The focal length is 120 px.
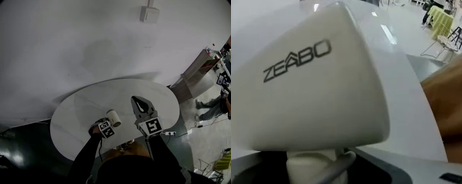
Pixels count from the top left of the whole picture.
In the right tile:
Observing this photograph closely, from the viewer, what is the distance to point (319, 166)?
6.0 cm

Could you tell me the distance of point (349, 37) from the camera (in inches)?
1.94

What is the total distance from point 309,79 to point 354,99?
0.072 feet

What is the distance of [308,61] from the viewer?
0.050 metres

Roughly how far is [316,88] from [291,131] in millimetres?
26

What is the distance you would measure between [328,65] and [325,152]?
5.0cm

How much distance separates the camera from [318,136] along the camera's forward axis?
54 millimetres

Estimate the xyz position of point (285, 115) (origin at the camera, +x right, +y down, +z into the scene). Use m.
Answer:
(-0.029, 0.012, 0.051)

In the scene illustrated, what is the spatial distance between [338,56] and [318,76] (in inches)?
0.50

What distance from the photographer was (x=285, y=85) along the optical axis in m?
0.050

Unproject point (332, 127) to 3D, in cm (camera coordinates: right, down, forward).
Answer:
(-0.6, 1.7, 5.2)

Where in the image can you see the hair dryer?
(304,85)

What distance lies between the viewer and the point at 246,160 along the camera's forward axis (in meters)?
0.049

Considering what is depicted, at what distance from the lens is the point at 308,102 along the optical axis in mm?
49

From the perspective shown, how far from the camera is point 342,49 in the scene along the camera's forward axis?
0.049 m
